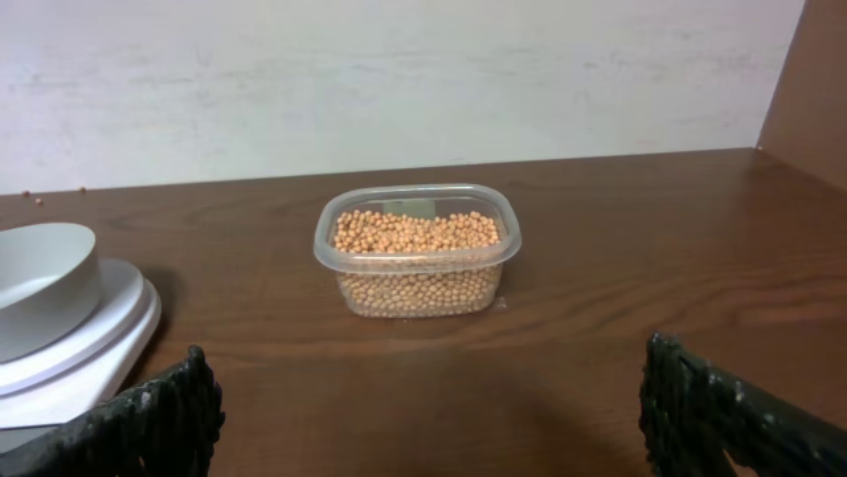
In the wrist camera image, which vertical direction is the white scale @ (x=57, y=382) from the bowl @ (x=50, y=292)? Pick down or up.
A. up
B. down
B.
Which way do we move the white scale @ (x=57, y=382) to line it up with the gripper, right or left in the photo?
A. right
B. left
A.
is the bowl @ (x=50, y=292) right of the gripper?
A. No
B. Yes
A.
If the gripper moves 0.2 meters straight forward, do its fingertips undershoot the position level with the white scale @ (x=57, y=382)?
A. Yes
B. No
B.
